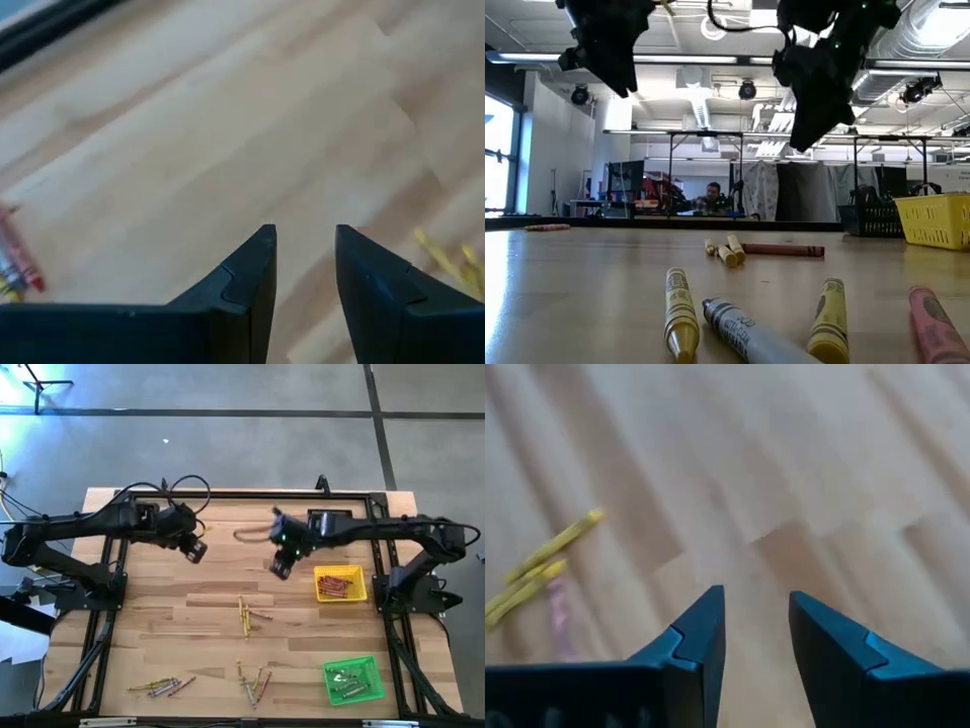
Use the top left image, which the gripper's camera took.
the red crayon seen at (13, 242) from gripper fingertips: 28.7 centimeters.
